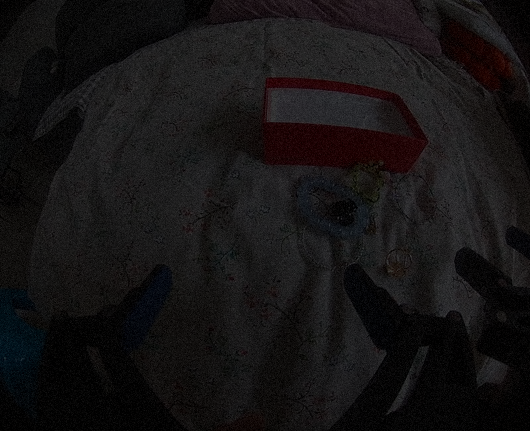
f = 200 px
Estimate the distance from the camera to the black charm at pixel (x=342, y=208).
about 17.8cm
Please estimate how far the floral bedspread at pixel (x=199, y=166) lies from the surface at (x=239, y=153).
about 4.8cm
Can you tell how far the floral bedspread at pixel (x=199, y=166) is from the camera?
about 21.8cm
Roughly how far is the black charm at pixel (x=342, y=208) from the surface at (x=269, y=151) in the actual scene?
about 9.0cm
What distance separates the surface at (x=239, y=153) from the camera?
about 21.8cm
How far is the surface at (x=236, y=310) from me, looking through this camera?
about 15.2cm
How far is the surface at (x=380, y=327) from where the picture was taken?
about 6.2cm
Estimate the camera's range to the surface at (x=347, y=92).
about 20.6cm
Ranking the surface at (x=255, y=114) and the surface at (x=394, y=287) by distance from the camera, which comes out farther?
the surface at (x=255, y=114)
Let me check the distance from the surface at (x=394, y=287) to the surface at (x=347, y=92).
about 22.8cm
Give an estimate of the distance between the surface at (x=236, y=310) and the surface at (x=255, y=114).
about 23.2cm
